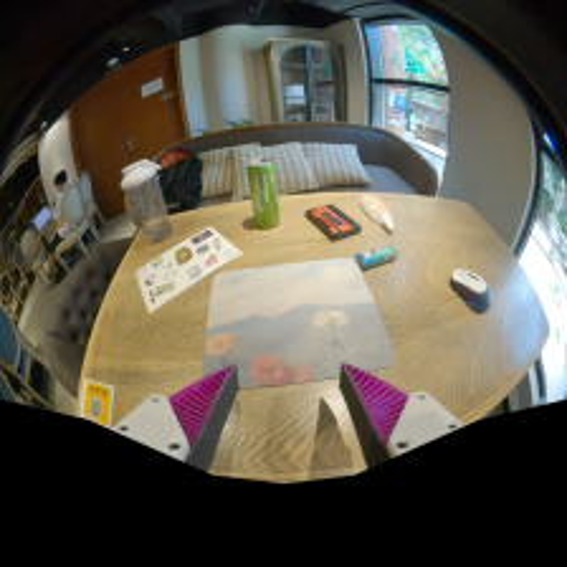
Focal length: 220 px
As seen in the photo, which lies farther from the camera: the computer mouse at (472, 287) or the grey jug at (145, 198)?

the grey jug

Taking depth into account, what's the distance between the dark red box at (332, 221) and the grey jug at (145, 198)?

about 433 mm

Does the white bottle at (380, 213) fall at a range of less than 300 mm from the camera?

nope

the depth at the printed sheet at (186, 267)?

about 424 mm

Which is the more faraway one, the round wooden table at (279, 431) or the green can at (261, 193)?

the green can

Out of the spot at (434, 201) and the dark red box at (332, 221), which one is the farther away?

the spot at (434, 201)

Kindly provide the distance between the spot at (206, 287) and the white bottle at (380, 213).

about 418 mm

